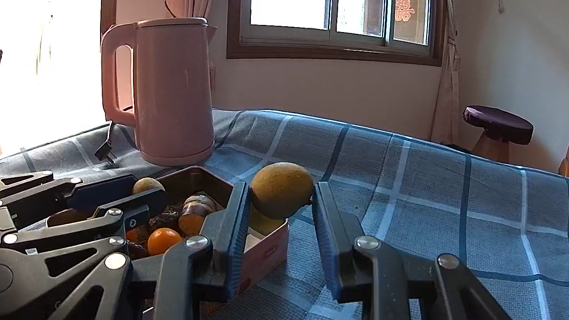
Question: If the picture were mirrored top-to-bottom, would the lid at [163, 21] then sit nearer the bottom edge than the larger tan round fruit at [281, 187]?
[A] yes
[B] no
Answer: A

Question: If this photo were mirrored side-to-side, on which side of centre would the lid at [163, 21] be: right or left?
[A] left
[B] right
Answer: B

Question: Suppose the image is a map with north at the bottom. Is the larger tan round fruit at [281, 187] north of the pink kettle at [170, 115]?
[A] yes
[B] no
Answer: A

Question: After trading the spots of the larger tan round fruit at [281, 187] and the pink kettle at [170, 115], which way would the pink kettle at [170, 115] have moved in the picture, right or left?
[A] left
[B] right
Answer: B

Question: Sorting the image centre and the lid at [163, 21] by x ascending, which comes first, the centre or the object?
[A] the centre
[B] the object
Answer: B

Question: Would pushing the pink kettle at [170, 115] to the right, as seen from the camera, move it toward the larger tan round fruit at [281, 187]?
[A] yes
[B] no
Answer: A

